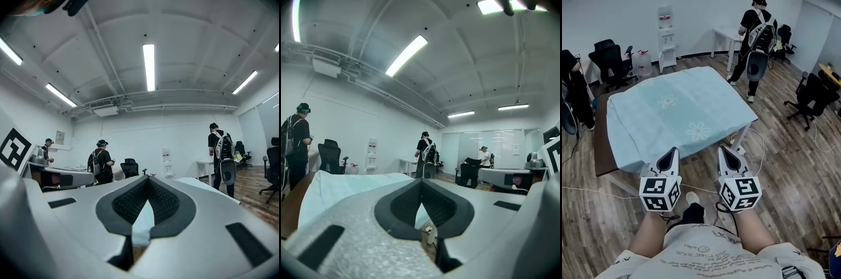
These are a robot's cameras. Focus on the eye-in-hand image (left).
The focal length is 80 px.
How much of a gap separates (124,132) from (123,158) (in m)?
0.98

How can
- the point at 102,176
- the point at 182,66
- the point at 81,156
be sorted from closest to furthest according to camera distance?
the point at 102,176
the point at 182,66
the point at 81,156

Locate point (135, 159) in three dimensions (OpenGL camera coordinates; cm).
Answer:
(-13.1, -70.1, -287.1)

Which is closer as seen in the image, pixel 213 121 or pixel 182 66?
pixel 182 66

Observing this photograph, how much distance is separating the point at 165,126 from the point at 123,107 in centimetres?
164.4

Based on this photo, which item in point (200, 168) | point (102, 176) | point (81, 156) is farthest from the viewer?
point (81, 156)

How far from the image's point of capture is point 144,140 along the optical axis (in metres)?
2.97

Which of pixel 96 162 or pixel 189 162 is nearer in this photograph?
pixel 96 162

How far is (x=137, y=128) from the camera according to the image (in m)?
3.12

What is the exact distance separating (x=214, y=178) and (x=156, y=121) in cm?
297.2

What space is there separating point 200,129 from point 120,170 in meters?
3.22

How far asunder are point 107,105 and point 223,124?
15.825 ft

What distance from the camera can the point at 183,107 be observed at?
2572mm

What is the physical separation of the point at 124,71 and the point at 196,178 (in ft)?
13.77

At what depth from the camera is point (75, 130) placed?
361.8cm

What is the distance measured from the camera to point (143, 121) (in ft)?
10.29

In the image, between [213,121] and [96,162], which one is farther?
[213,121]

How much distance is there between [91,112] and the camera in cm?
342.4

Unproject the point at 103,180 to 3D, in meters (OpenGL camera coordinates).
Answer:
(-0.728, -0.810, -1.526)

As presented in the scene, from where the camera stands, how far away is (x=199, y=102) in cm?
261.3

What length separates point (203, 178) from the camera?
2303mm

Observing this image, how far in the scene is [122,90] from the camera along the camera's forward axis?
8.961 ft

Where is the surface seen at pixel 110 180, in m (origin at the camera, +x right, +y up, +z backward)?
(-0.615, -0.836, -1.594)
